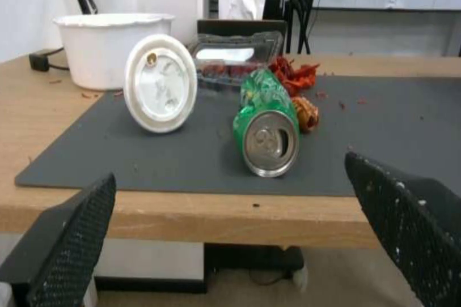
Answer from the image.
> How much is the width of the white lid at x=159, y=90? Round it.
~3 inches
> How far from the camera would you say the white lid at x=159, y=90 is? Round it.
~13 inches
> Along the viewing direction, how far away is the can at x=265, y=126? Round it.
~10 inches
